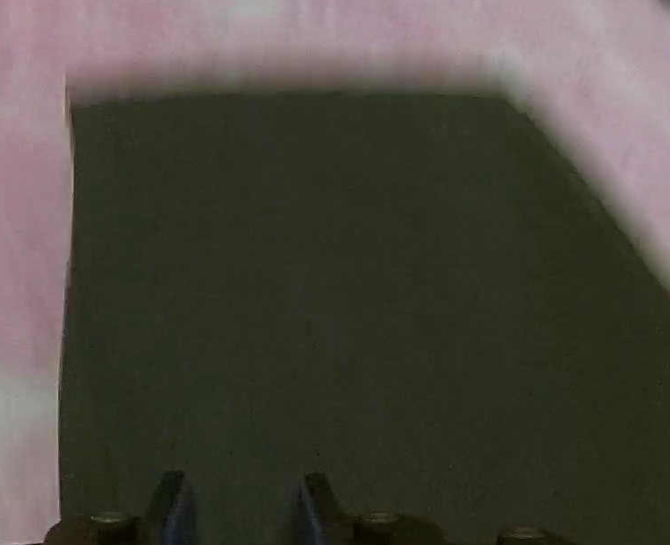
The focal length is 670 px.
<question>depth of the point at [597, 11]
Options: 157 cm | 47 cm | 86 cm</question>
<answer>47 cm</answer>
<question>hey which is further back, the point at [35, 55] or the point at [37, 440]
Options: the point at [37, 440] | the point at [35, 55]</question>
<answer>the point at [35, 55]</answer>
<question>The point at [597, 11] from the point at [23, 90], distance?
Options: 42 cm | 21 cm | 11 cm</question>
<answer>42 cm</answer>
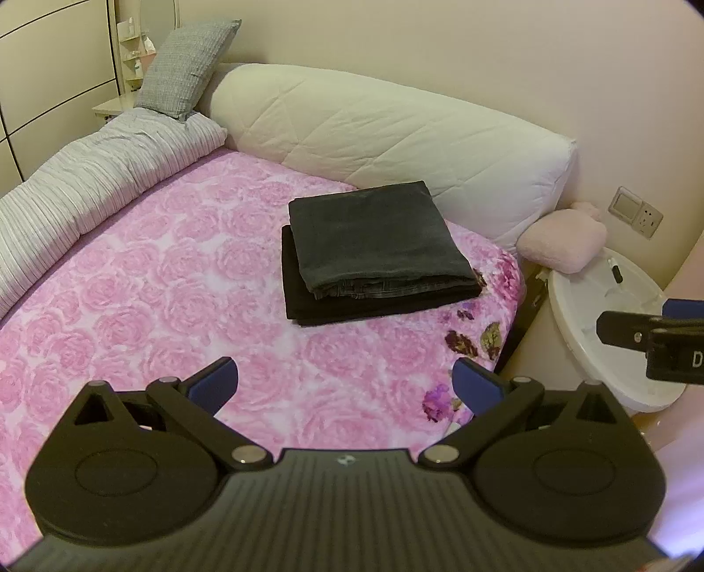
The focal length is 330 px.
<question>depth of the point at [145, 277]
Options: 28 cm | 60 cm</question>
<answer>60 cm</answer>
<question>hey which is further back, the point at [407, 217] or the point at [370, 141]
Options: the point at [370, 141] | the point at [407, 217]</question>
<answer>the point at [370, 141]</answer>
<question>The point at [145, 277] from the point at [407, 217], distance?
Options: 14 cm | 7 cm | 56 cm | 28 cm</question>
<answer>56 cm</answer>
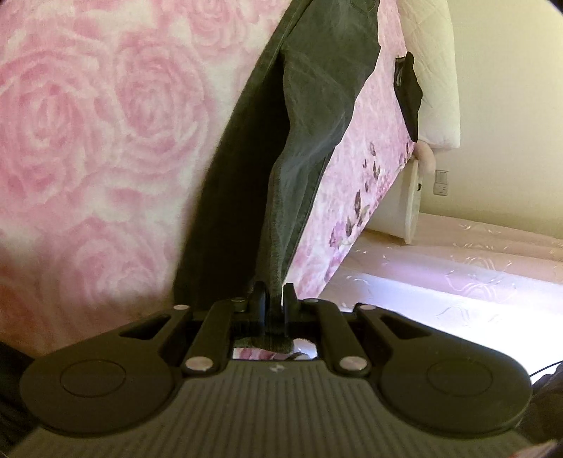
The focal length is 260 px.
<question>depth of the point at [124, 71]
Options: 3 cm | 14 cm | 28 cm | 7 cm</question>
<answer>14 cm</answer>
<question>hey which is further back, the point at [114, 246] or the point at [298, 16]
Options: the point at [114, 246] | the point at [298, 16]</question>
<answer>the point at [298, 16]</answer>
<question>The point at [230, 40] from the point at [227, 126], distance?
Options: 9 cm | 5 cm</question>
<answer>9 cm</answer>
